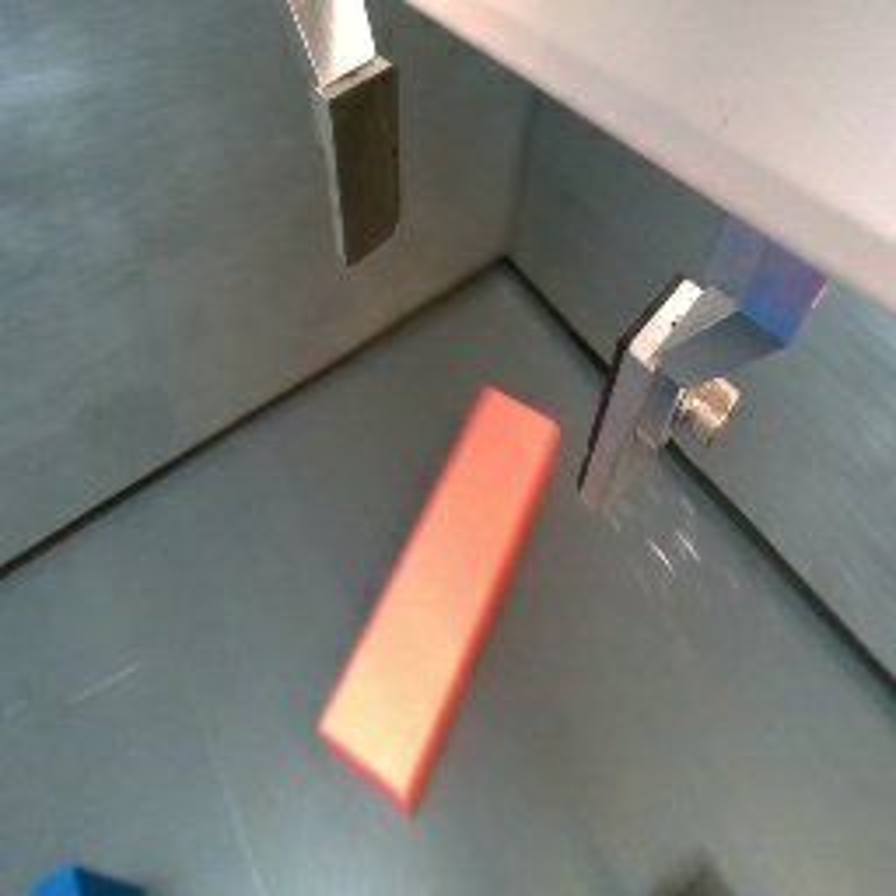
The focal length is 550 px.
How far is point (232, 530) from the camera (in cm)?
27.7
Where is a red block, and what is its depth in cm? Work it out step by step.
Pixel: (390, 712)
Opposite edges: (395, 577), (488, 616)
Size in the image = sqrt((488 - 395)^2 + (616 - 577)^2) = 101 px
True size ≈ 4.2 cm
Distance = focal length * true size / size in the image = 550 * 4.2 / 101 = 22.9 cm
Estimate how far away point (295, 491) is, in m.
0.29
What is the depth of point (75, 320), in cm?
26.2
